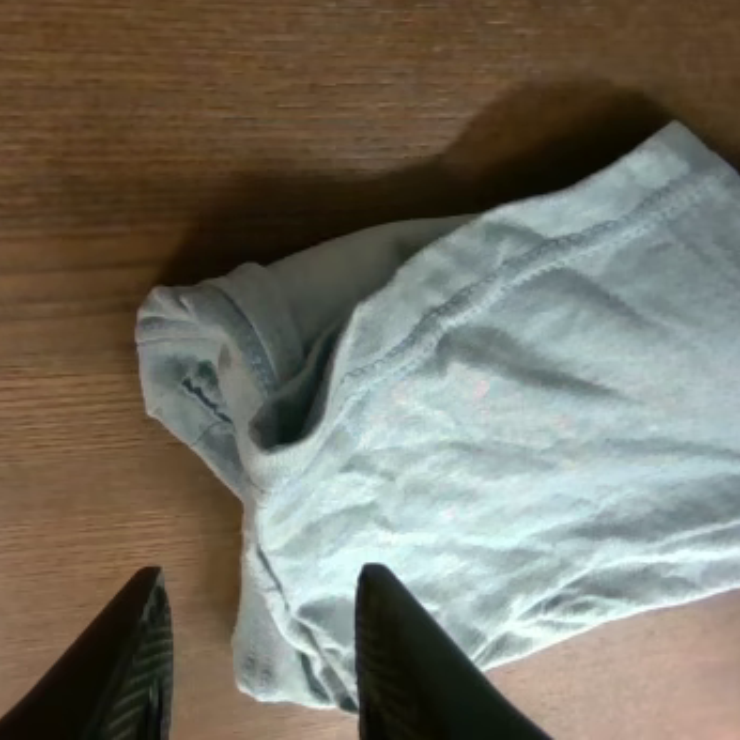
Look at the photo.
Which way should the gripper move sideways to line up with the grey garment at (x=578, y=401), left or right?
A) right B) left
A
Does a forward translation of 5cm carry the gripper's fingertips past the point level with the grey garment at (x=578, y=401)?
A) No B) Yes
A
